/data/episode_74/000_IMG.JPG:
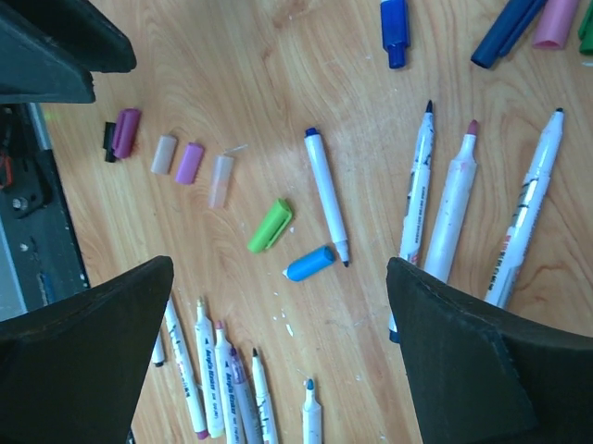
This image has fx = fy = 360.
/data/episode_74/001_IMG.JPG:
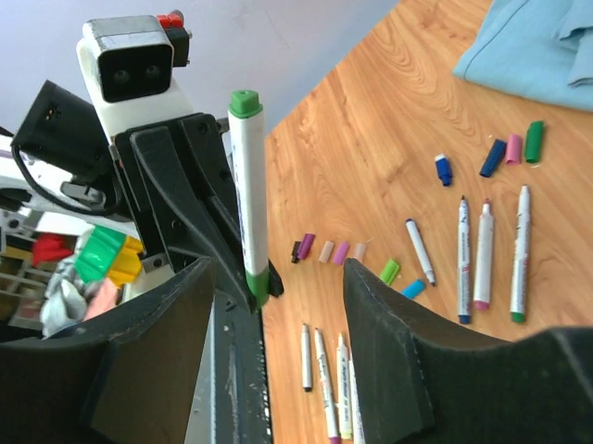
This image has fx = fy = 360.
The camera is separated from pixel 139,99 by 22.4 cm.
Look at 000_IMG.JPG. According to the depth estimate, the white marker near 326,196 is 21.8 cm from the camera.
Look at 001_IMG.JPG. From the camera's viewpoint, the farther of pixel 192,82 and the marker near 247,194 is pixel 192,82.
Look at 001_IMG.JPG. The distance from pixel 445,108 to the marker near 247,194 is 39.0 cm.
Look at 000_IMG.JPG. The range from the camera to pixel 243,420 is 26.9 cm.
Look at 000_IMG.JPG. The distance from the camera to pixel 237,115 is 25.1 cm.
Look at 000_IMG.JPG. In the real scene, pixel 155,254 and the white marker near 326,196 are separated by 16.8 cm, point to point.
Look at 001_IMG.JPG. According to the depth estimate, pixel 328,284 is 48.5 cm from the camera.
